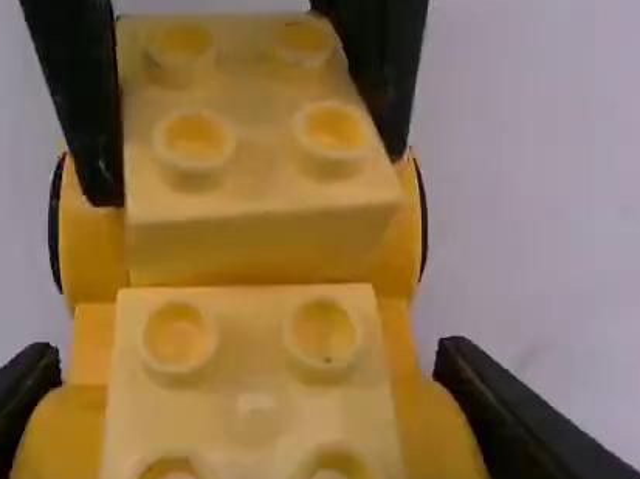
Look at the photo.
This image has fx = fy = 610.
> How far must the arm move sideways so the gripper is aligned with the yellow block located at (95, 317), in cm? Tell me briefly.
2.3 centimeters to the left or so.
